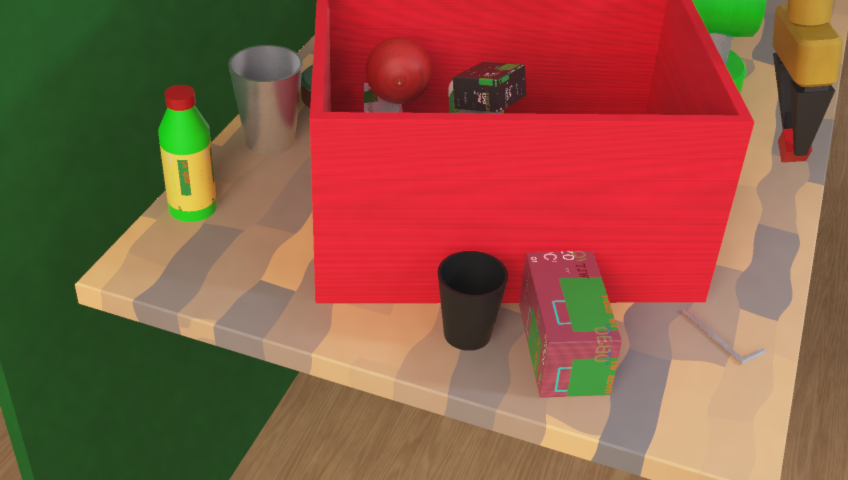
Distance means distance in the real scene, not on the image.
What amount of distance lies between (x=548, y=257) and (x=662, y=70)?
318 mm

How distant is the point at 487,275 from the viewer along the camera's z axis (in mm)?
1061

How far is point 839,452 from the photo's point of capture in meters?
2.097

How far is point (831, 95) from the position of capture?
1.055 m

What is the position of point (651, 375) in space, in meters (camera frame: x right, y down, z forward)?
(0.217, 0.129, 1.046)

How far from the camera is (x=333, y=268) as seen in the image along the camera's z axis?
42.41 inches

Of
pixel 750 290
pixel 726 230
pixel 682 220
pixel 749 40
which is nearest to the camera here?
pixel 682 220

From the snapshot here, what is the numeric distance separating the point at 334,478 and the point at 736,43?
1.035 meters

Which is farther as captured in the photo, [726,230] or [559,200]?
[726,230]

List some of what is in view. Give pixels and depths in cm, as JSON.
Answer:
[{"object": "cup", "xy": [267, 99], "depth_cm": 124.5}]

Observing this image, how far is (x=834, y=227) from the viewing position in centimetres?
264.8

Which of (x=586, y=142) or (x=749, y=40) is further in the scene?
(x=749, y=40)

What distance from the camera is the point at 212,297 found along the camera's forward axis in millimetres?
1106

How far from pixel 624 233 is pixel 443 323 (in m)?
0.196

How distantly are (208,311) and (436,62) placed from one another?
1.311 feet

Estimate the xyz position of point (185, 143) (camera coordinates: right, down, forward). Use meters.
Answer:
(-0.246, -0.100, 1.135)

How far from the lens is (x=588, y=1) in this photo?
4.027ft

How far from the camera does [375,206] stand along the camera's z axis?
1032mm
